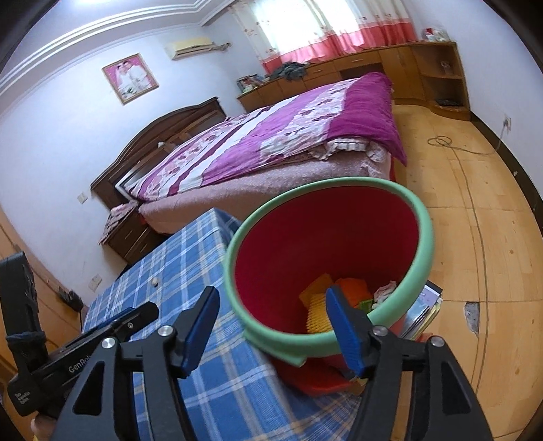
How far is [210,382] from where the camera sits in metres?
0.171

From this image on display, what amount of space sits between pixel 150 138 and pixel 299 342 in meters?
2.526

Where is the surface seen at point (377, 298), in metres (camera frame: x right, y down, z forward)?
(0.193, 0.138, 0.328)

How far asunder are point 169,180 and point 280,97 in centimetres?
218.9

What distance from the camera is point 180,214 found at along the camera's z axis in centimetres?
122.7

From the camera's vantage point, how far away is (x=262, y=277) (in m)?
0.318

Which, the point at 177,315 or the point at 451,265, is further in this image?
the point at 451,265

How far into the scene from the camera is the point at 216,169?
3.255 feet

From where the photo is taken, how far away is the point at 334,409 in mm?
188

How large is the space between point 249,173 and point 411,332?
0.766 meters

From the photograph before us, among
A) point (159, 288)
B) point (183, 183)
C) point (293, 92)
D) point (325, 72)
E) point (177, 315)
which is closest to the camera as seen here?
point (177, 315)

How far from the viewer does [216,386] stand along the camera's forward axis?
0.166 metres

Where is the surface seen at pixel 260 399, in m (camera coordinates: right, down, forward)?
(-0.010, 0.161, 0.141)

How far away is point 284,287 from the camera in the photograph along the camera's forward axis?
364 millimetres

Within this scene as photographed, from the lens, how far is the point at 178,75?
2227 mm

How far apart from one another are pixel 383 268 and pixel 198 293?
1.032 ft

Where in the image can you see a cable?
(443, 141)

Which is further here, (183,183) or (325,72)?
(325,72)

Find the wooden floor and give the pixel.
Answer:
(477, 220)
